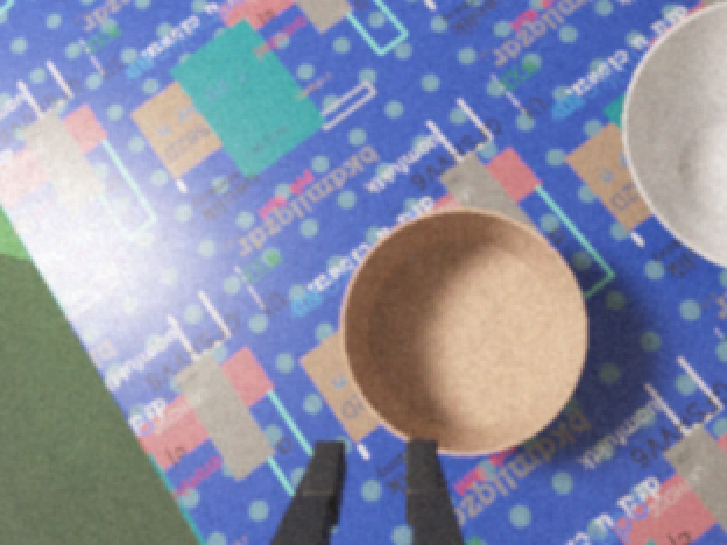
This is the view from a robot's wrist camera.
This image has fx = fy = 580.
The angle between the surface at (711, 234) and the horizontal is 51 degrees.
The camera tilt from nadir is 13 degrees.
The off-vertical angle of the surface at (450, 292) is 90 degrees.
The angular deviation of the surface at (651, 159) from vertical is 39 degrees.
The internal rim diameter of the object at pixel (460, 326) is 11 cm.
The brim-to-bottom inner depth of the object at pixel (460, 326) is 5 cm.
